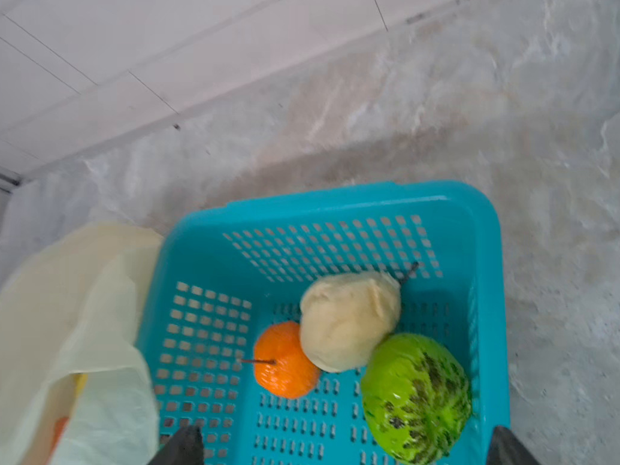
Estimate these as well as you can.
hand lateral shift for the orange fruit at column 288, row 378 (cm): 4.3 left
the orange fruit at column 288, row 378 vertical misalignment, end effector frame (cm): 15.9 down
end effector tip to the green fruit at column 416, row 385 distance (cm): 15.6
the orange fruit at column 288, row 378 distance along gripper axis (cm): 16.5
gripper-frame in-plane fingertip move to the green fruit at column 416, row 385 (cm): 4.2 right, 10.4 down
